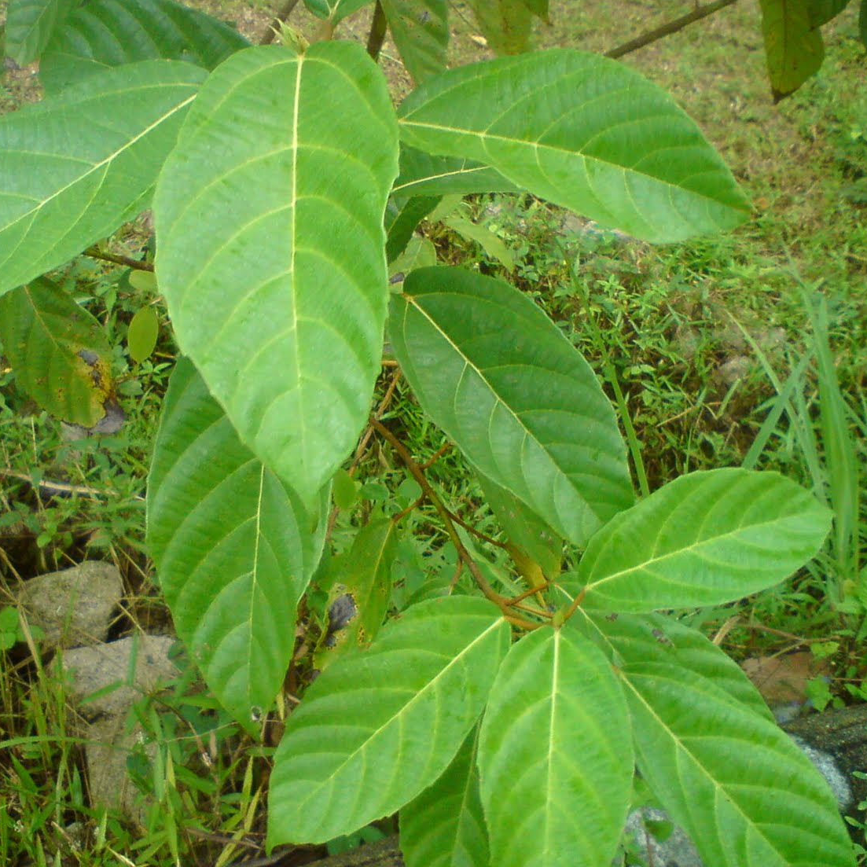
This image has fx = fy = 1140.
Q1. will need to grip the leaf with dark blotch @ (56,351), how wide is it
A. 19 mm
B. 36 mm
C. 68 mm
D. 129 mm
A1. C

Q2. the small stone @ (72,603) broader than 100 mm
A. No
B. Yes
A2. A

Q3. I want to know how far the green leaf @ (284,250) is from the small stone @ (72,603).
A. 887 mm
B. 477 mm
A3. A

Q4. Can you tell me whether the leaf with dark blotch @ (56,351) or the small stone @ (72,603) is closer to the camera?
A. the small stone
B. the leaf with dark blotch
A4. B

